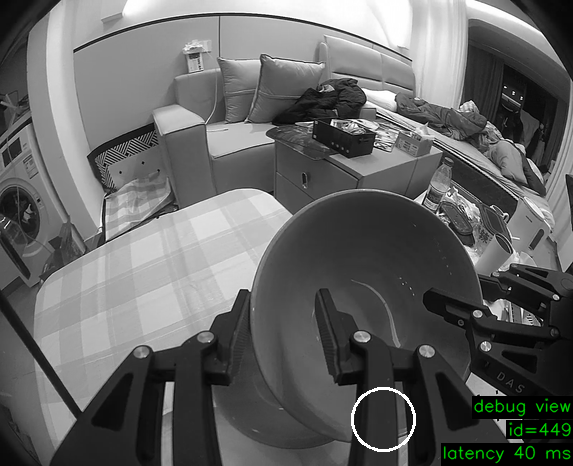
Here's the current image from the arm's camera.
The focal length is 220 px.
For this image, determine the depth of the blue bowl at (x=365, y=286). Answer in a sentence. It's roughly 18.1cm from the lens.
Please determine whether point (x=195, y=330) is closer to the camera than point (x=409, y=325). no
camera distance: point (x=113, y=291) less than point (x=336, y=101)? yes
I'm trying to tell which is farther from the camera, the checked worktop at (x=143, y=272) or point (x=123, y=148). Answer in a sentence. That would be point (x=123, y=148).
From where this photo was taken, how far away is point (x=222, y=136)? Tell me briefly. Approximately 107.2cm.
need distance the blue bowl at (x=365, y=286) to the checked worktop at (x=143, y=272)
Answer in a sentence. It comes to 38.1cm.
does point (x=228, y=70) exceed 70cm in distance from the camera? yes
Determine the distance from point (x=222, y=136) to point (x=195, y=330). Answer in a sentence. It's about 106.7cm.
